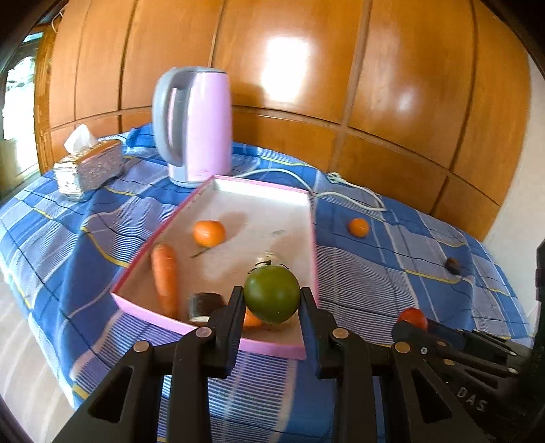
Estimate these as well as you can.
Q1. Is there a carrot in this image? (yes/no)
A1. yes

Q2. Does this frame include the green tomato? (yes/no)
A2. yes

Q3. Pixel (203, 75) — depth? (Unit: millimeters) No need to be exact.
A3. It's roughly 273 mm from the lens.

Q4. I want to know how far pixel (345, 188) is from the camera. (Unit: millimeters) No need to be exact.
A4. 499 mm or so.

